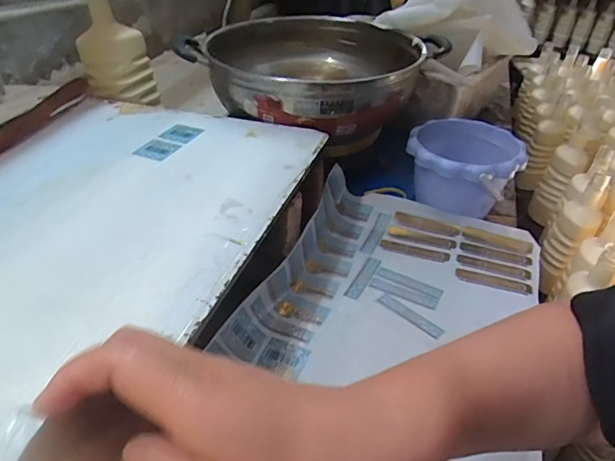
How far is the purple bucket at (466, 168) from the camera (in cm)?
70.8
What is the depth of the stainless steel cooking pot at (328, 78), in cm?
77.0
